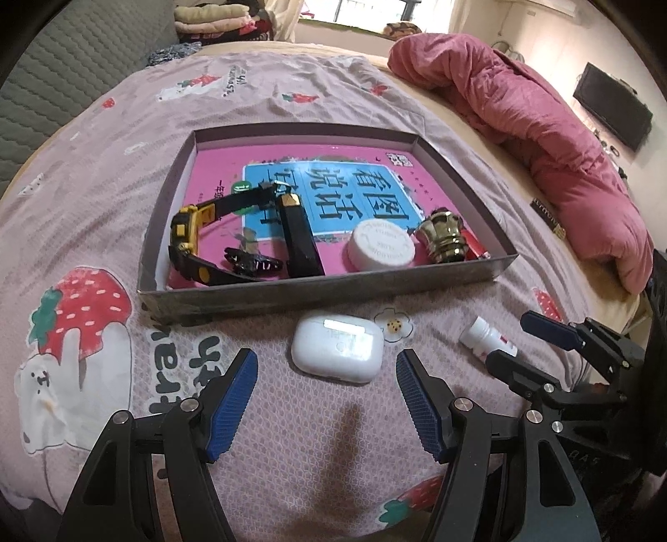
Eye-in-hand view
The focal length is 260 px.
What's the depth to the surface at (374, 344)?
6.4 inches.
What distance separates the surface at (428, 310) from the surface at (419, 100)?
28.9 inches.
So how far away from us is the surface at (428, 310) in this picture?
7.7 inches.
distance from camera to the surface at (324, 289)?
6.2 inches.
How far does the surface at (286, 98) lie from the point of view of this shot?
14.9 inches.
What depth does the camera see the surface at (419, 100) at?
23.5 inches.
